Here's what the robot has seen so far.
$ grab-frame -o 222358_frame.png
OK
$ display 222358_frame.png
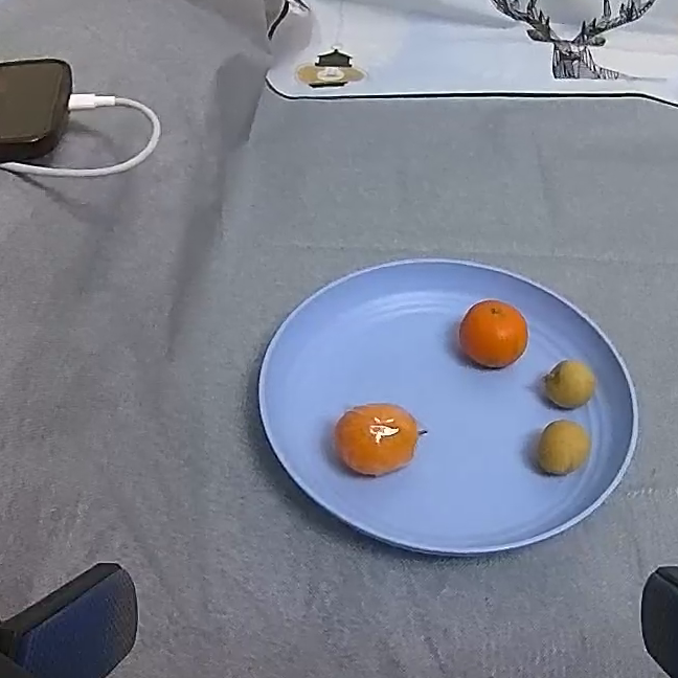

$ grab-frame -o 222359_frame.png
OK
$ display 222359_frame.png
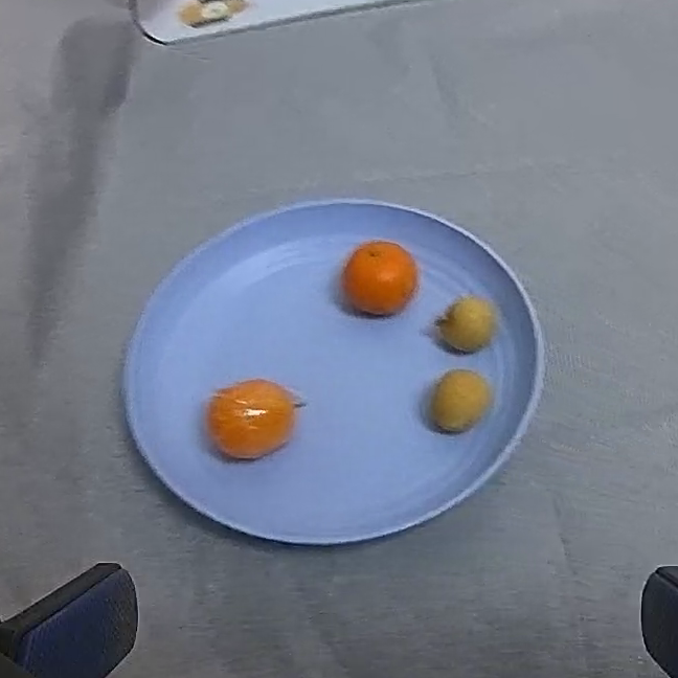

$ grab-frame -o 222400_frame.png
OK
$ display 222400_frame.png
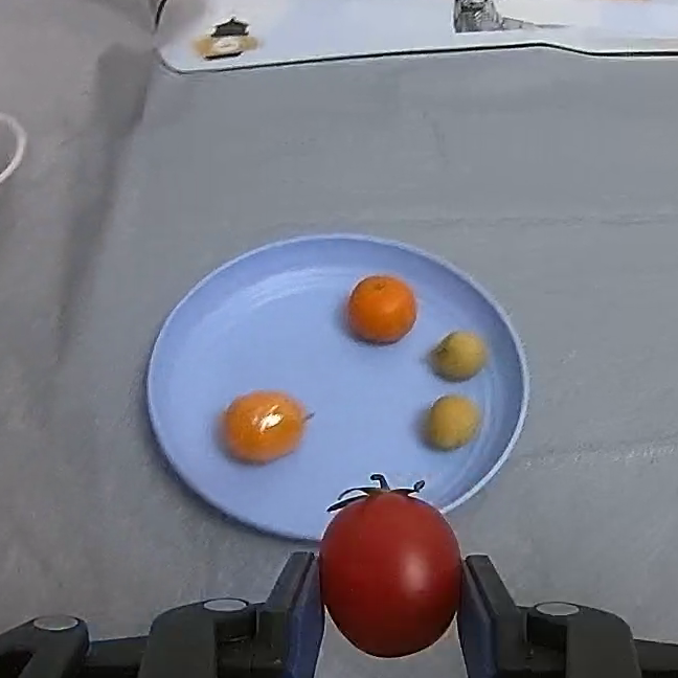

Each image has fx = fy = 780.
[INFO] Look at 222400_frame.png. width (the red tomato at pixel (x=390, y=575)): 26 mm.
